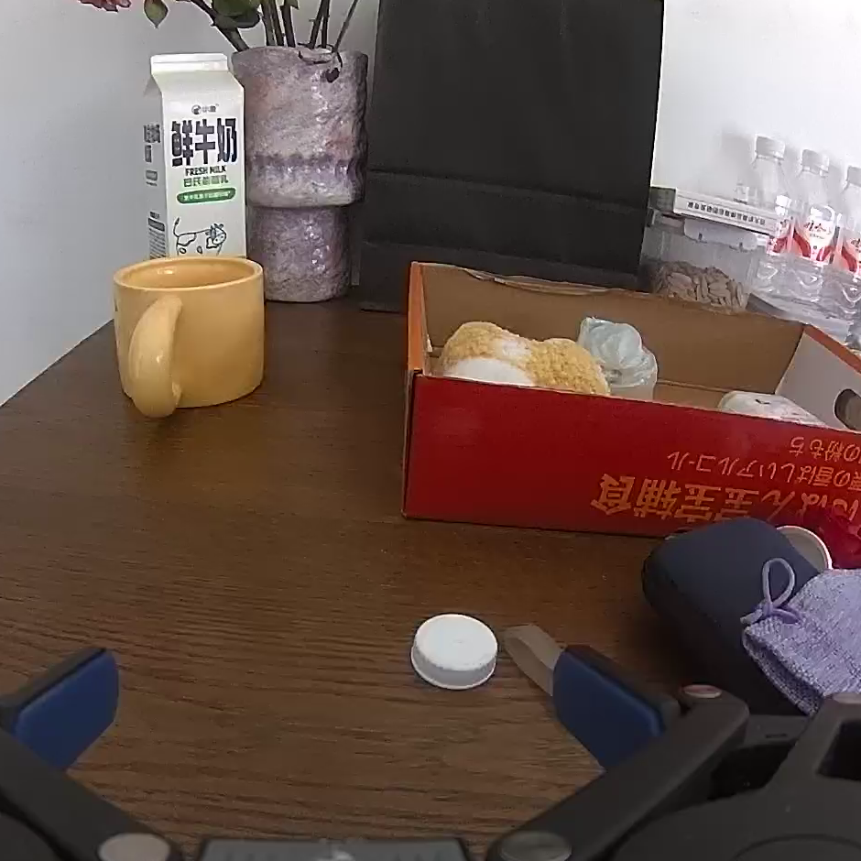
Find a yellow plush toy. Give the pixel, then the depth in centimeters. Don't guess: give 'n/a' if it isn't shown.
(x=518, y=354), 36 cm
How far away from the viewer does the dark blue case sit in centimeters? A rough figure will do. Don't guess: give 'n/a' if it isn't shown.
Around 22 cm.
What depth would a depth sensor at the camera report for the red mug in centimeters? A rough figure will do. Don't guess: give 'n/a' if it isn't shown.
n/a
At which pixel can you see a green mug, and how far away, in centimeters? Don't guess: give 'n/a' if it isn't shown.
n/a
